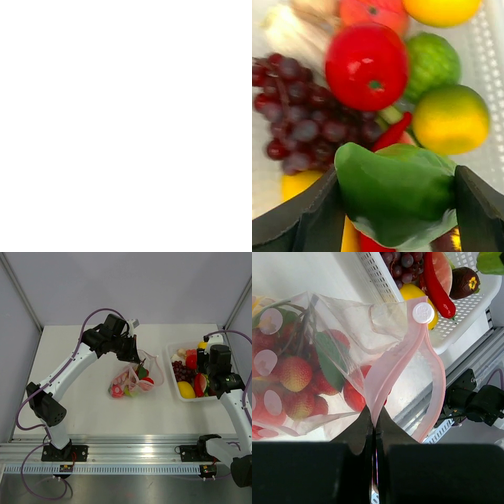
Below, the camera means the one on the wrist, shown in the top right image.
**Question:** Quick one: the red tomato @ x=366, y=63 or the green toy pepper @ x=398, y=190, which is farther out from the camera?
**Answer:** red tomato

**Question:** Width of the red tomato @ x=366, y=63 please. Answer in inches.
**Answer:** 2.7

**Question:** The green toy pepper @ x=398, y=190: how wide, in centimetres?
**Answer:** 4.5

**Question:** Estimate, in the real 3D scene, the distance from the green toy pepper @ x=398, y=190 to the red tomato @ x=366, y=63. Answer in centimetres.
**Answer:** 16.9

